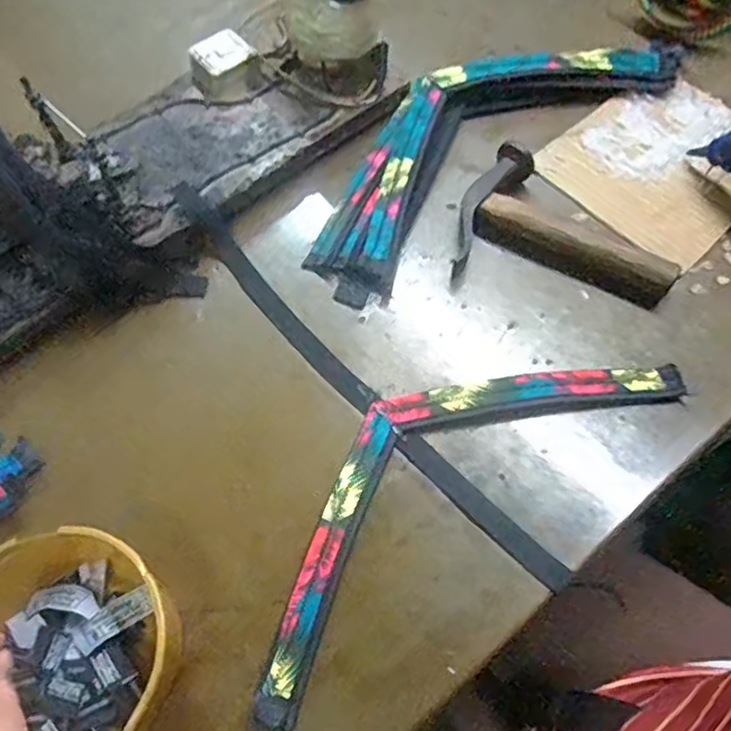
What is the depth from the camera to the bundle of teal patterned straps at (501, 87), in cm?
52.5
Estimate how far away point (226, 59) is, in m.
0.523
